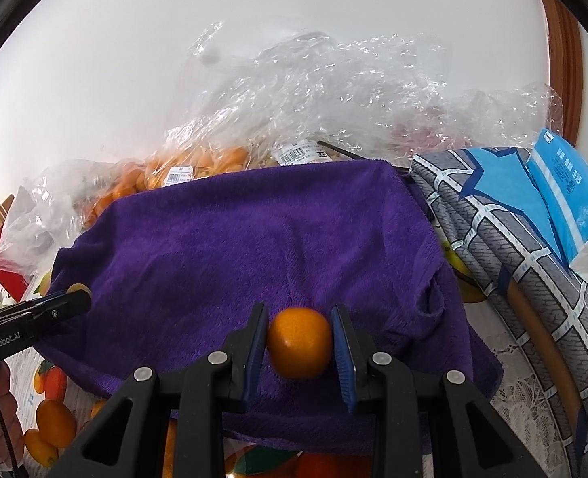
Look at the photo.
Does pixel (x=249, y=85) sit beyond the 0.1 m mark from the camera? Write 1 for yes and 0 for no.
1

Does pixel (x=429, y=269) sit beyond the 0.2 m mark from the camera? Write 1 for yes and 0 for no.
0

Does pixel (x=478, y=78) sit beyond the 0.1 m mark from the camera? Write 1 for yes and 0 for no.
1

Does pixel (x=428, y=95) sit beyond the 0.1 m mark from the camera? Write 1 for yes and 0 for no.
1

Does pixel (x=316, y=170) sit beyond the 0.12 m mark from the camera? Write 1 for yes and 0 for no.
1

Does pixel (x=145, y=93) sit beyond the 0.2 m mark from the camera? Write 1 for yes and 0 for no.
1

